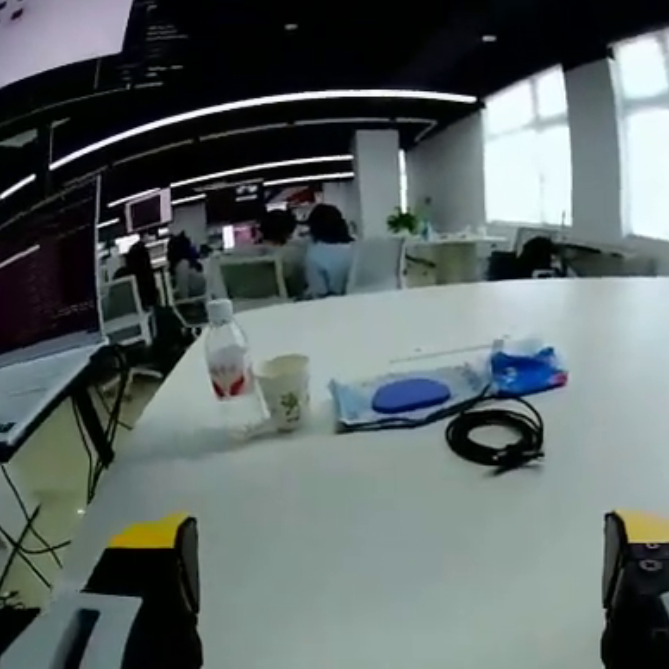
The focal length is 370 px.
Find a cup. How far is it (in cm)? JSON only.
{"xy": [281, 376], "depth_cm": 42.4}
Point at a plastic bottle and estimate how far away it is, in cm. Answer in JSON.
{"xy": [225, 347], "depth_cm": 40.0}
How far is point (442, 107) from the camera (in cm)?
446.7
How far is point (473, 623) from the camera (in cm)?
20.6
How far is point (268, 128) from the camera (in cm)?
420.8
